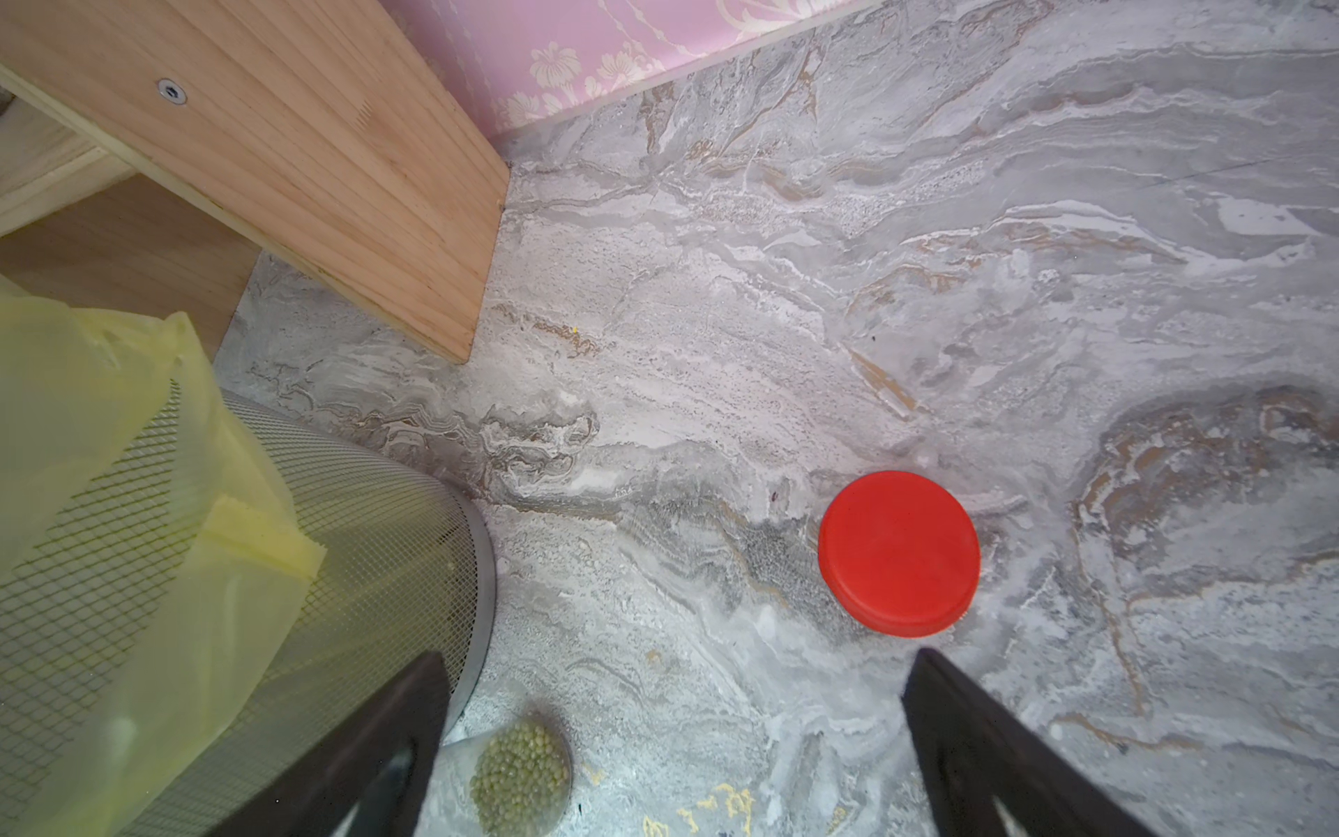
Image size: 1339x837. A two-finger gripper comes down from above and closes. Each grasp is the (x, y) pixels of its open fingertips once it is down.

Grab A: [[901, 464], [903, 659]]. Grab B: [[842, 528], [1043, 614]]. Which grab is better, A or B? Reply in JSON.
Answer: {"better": "A", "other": "finger_hits_object"}

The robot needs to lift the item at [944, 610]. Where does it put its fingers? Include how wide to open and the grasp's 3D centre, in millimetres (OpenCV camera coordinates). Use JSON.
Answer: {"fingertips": [[812, 502], [990, 620]], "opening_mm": 90, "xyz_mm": [110, 67, 232]}

